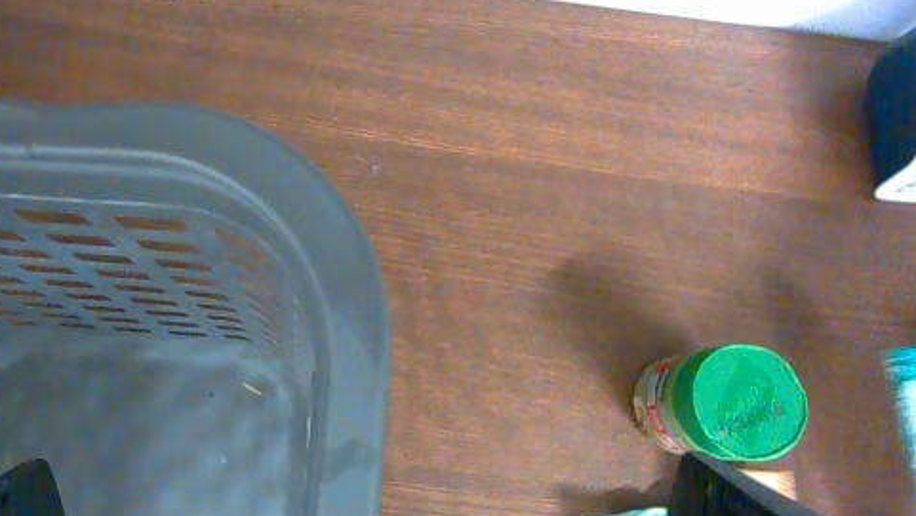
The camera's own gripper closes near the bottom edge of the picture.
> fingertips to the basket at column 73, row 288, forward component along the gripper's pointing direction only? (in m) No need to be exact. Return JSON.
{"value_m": 0.20}
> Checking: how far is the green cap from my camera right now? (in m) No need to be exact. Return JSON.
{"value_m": 0.35}
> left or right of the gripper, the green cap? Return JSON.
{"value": "right"}
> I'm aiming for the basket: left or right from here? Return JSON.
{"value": "left"}
